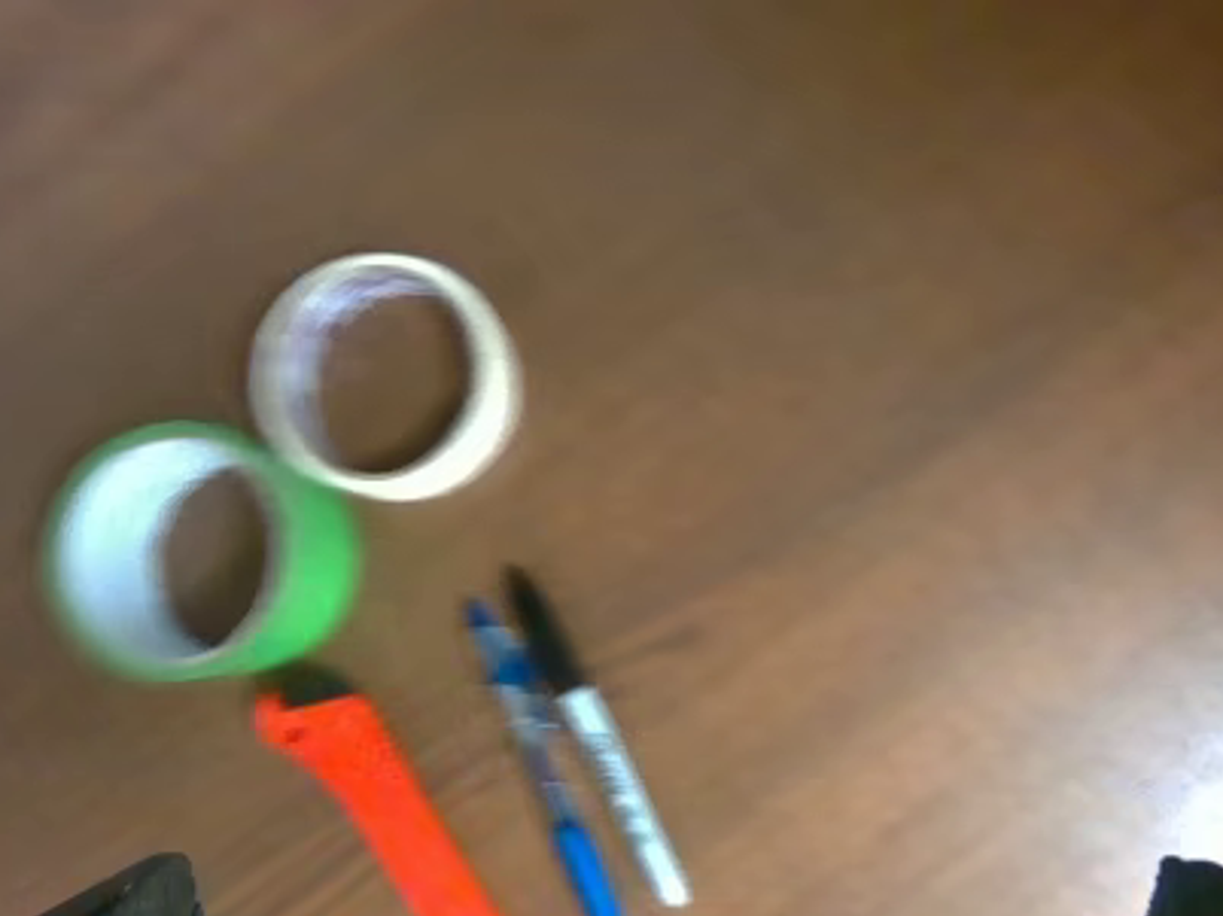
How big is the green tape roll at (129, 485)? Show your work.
True size ~ 8.6 cm
Opposite edges: (202, 424), (202, 677)
Size in pixels = 677 - 424 = 253 px
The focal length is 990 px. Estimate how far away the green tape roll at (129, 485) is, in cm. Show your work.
Depth = focal length * true size / size in pixels = 990 * 8.6 / 253 = 33.7 cm
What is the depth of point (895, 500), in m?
0.374
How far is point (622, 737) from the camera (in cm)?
37.3
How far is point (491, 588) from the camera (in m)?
0.380
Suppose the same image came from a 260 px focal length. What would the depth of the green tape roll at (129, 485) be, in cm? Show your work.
Depth = focal length * true size / size in pixels = 260 * 8.6 / 253 = 8.8 cm
